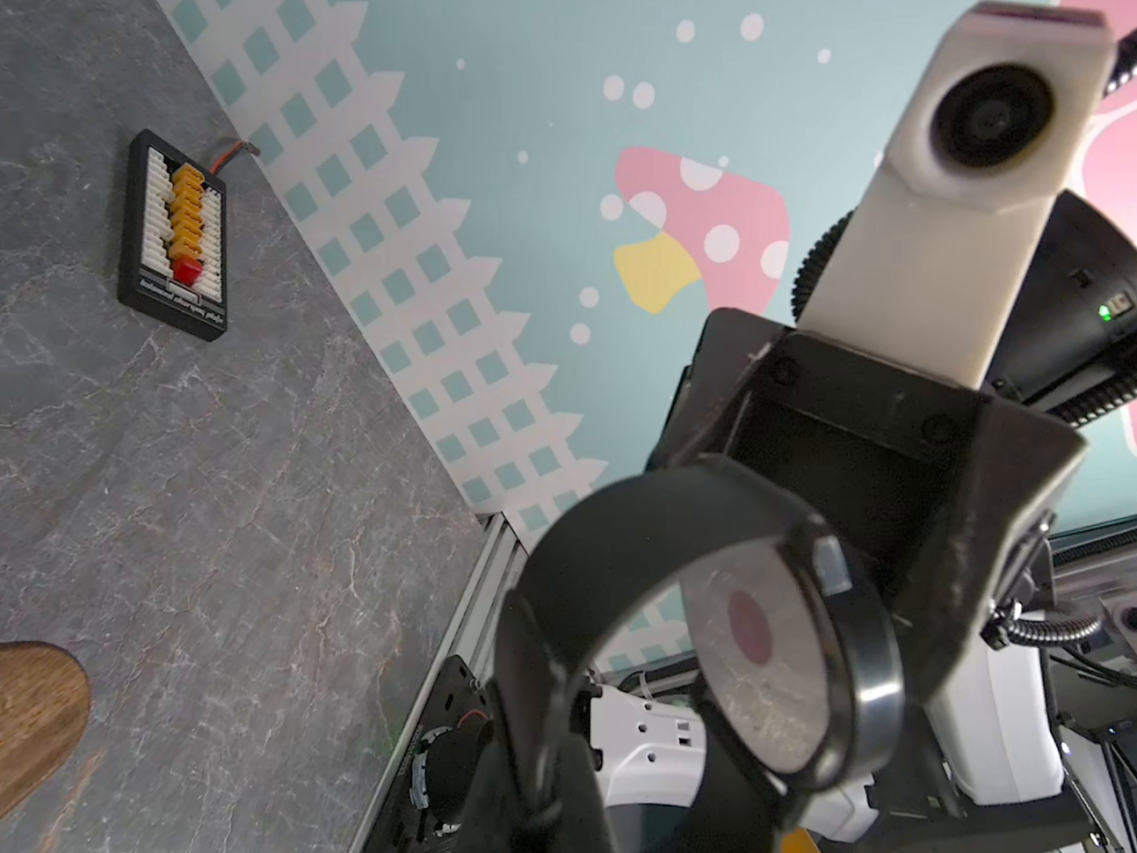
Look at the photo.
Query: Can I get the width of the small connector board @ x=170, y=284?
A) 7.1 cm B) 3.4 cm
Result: A)
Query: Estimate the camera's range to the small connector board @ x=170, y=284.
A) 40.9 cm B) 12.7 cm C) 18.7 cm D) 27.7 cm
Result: A)
